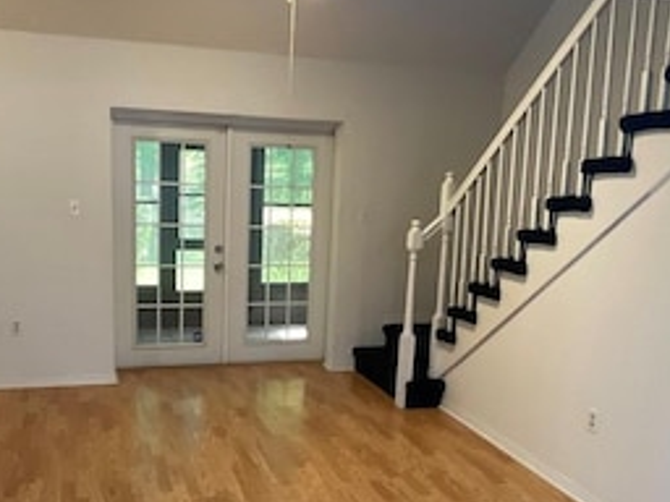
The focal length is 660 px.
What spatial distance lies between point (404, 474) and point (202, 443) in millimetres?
1185

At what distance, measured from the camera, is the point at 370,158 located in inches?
216

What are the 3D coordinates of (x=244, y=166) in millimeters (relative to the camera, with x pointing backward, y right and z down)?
(-5386, -749, -661)

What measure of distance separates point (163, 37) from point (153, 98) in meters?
0.42

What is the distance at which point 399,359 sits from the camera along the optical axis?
4.68 meters

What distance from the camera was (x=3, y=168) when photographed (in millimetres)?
4504

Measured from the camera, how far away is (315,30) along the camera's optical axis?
4.93 m

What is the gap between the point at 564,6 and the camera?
5.24 meters

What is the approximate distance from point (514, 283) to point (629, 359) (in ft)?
2.98

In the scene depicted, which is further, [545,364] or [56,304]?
[56,304]

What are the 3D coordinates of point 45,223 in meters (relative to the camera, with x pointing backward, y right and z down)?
(-4.64, -2.07, -0.18)

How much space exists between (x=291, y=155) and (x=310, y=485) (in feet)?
9.85

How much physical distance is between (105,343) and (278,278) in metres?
1.54

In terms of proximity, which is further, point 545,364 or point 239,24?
point 239,24

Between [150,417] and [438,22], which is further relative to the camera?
[438,22]

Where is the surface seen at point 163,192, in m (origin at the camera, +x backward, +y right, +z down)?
(-5.22, -1.37, -0.44)

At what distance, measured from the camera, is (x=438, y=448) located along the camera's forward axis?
3.91 metres

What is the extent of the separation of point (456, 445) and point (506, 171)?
1700 millimetres

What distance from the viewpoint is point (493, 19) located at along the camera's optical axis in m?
5.19

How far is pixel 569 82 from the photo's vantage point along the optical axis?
3.73 meters

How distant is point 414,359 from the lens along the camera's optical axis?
4.80m
